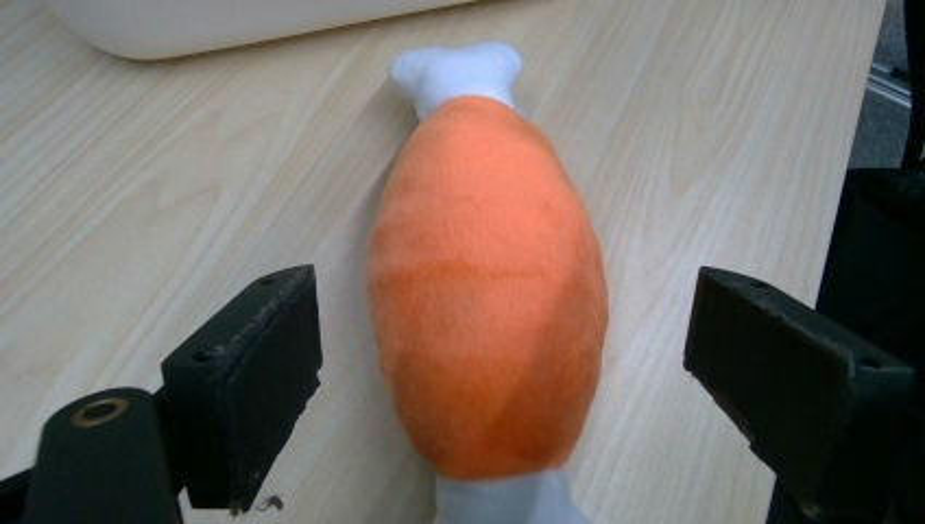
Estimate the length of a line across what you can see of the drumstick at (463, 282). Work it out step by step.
Real size: about 7.4 cm
Edges: (369, 282), (605, 282)
Apparent size = 605 - 369 = 236 px
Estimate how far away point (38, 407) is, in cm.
15.6
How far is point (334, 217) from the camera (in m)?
0.189
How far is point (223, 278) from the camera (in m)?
0.176
